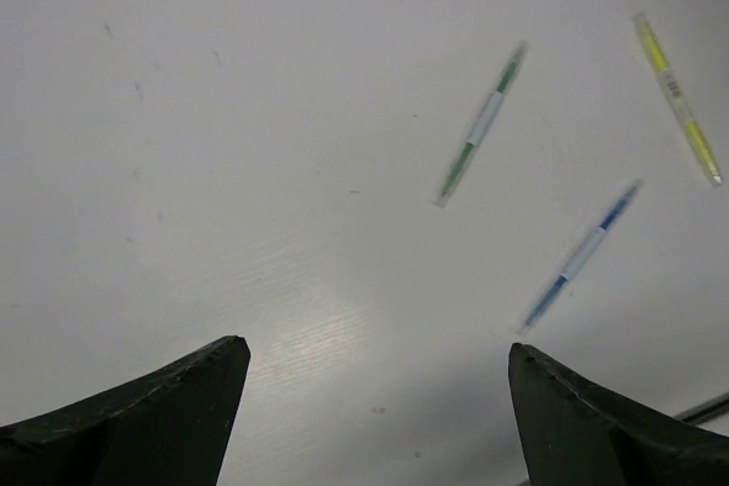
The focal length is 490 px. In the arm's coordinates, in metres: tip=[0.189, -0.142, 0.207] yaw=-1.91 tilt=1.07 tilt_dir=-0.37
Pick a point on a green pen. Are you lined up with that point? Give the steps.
Green pen: pixel (495, 100)
Spot straight below the gripper: (368, 371)
Offset right in the image ≈ 0.094 m
Offset up in the image ≈ 0.208 m
Image right, in the arm's axes = (cos(yaw), sin(yaw)) = (cos(-1.91), sin(-1.91)) = (-0.333, -0.943)
Image up, in the arm's axes = (-sin(yaw), cos(yaw)) = (0.943, -0.333)
Move = offset right × image right + offset up × image up = 0.094 × (-0.333, -0.943) + 0.208 × (0.943, -0.333) = (0.165, -0.158) m
Goal = tip + move = (0.189, -0.142) + (0.165, -0.158) = (0.354, -0.300) m
Distance to move = √(0.165² + (-0.158)²) = 0.228 m
Lined up (within 0.02 m)? 0.228 ≥ 0.02, so no
